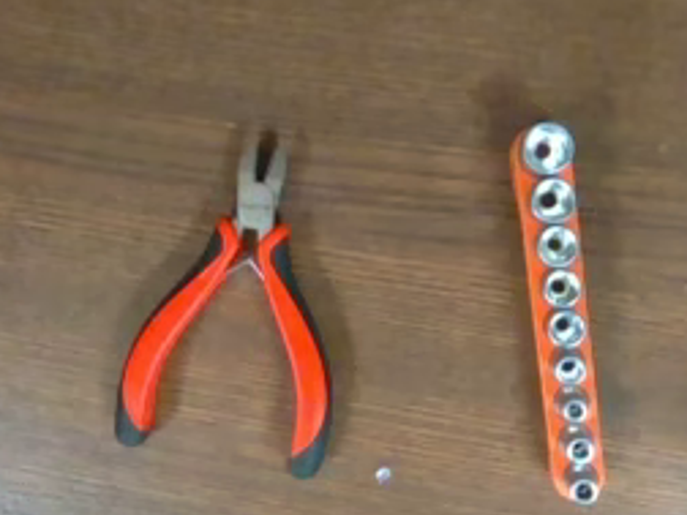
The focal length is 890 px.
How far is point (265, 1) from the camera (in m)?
0.295
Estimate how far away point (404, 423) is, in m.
0.296
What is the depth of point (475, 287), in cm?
29.4
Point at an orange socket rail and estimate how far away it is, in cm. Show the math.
Location: (546, 194)
Edges: (538, 124), (580, 503)
Size in pixels = sqrt((580 - 538)^2 + (503 - 124)^2) = 381 px
Real size ≈ 12.2 cm
Depth = focal length * real size / size in pixels = 890 * 12.2 / 381 = 28.5 cm
